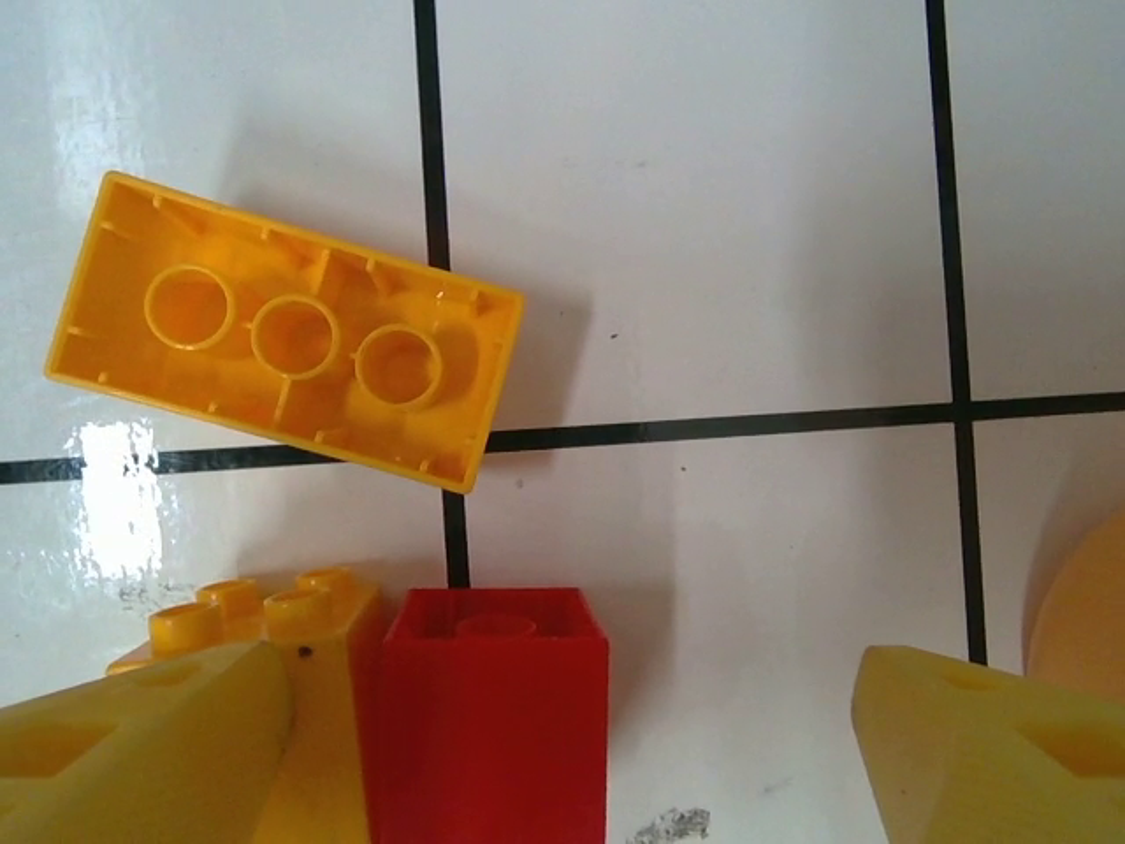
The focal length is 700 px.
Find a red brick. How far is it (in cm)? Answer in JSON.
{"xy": [489, 704], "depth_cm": 9.3}
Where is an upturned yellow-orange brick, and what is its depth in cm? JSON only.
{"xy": [282, 334], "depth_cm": 10.8}
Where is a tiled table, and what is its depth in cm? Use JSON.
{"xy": [704, 211], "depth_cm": 13.2}
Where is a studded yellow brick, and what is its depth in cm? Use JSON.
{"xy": [290, 616], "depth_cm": 9.5}
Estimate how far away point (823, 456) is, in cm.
13.3
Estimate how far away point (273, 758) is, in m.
0.092
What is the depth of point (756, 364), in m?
0.132
